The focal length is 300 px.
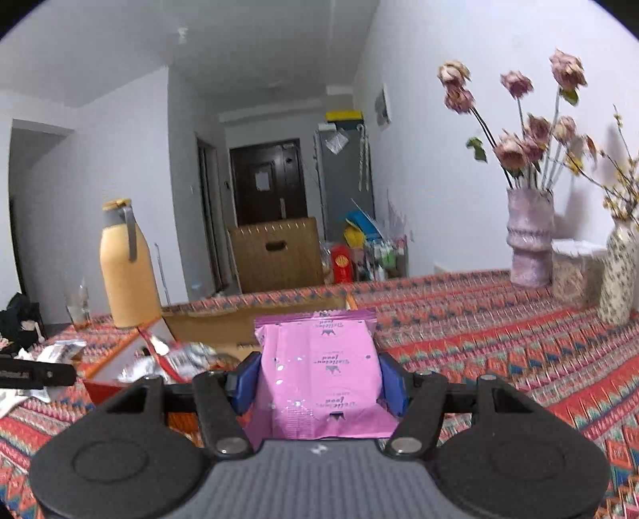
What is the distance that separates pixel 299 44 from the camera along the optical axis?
2.297 metres

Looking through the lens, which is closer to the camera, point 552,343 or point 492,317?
point 552,343

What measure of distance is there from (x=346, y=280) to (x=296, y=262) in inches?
29.56

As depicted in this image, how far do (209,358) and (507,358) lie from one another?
1.276 feet

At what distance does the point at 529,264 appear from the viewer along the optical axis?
1.905 feet

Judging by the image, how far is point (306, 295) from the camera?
71.9cm

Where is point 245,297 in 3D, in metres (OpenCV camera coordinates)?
(-0.193, 0.024, 0.747)

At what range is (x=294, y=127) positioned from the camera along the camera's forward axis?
173.63 inches

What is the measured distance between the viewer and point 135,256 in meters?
0.591

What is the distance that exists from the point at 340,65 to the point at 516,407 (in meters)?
3.696

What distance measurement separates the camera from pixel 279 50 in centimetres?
237.9

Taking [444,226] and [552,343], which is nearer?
[552,343]

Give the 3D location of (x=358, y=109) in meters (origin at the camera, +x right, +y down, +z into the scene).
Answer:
(0.448, -2.118, 3.047)

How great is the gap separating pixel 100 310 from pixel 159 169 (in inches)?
70.61

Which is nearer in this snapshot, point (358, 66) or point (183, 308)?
point (183, 308)

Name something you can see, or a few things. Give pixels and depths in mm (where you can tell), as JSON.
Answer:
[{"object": "box", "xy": [207, 323], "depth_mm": 467}, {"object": "clear container", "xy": [575, 271]}, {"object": "pink snack packet", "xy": [319, 375], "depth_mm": 123}]

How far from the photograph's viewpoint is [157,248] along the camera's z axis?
2661 millimetres

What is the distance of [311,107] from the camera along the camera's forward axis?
4124mm
